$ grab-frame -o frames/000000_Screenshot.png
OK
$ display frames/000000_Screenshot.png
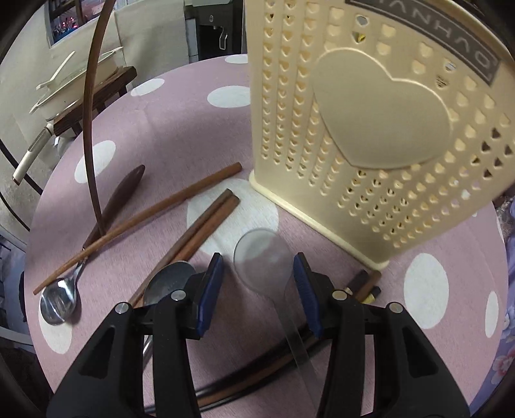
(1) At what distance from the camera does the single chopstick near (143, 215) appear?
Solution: The estimated depth of the single chopstick near (143, 215) from the camera is 13 cm.
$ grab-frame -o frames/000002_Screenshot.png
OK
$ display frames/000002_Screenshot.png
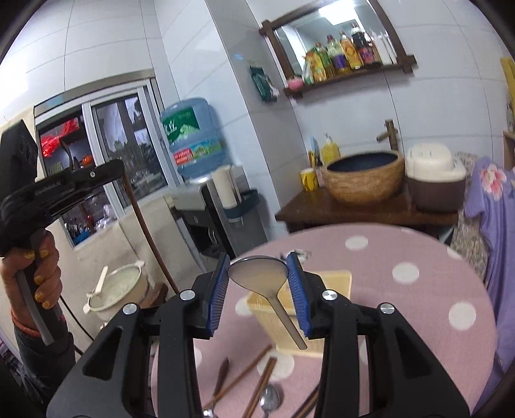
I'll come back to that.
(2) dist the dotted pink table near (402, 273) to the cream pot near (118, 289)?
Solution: In the real scene, the dotted pink table near (402, 273) and the cream pot near (118, 289) are separated by 95 cm, point to point.
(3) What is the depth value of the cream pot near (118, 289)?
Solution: Looking through the camera, the cream pot near (118, 289) is about 61 cm away.
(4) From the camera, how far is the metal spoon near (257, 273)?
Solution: Judging by eye, the metal spoon near (257, 273) is 12 cm from the camera.
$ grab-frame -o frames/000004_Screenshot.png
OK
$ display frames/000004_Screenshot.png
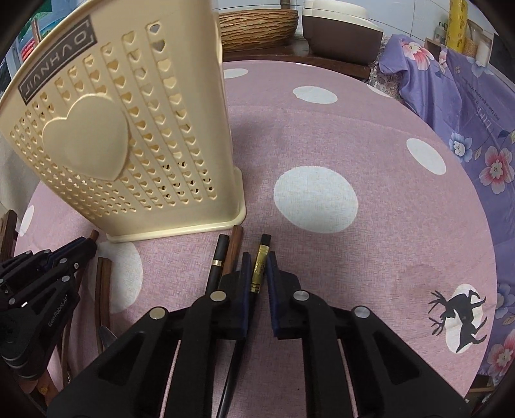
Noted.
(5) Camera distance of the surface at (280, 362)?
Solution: Seen from the camera, the surface at (280, 362) lies at a depth of 9 cm.
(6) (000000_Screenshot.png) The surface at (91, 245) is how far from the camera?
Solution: The distance between the lens and the surface at (91, 245) is 11 cm.
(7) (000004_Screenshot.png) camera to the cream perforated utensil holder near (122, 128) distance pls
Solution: The range from the camera to the cream perforated utensil holder near (122, 128) is 6 cm.
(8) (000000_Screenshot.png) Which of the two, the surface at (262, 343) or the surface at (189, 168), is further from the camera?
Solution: Checking the surface at (262, 343) against the surface at (189, 168), the farther from the camera turns out to be the surface at (189, 168).
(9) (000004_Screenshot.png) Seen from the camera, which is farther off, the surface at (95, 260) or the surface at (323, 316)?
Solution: As for the surface at (95, 260) and the surface at (323, 316), the farther away is the surface at (95, 260).
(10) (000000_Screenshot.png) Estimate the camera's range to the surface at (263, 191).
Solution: The distance between the lens and the surface at (263, 191) is 15 cm.
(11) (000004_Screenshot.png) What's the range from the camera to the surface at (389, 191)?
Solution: The surface at (389, 191) sits 15 cm from the camera.
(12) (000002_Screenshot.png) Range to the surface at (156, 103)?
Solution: The surface at (156, 103) sits 96 cm from the camera.
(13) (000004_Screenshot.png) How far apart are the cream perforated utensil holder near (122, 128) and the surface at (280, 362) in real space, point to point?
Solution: As the crow flies, the cream perforated utensil holder near (122, 128) to the surface at (280, 362) is 15 cm.
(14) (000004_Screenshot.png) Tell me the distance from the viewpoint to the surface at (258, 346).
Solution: The depth of the surface at (258, 346) is 10 cm.
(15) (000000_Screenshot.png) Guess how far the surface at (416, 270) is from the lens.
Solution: The surface at (416, 270) sits 12 cm from the camera.
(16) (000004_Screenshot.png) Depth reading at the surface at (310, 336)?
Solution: The surface at (310, 336) is at a depth of 6 cm.
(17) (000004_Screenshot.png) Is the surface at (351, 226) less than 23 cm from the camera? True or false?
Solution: true
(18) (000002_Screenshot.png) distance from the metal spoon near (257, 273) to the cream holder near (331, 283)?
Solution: The metal spoon near (257, 273) and the cream holder near (331, 283) sit about 18 cm from each other.
